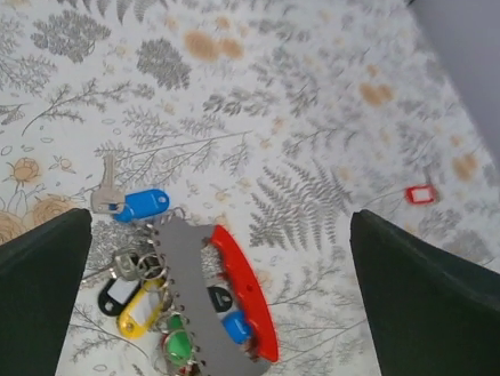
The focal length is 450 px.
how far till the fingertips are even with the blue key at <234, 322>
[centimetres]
approx. 4.3 cm

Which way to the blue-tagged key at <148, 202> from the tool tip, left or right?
left

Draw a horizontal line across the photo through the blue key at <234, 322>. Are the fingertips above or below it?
above

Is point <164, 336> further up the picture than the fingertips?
no

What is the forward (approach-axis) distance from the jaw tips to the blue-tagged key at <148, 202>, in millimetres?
approx. 119 mm

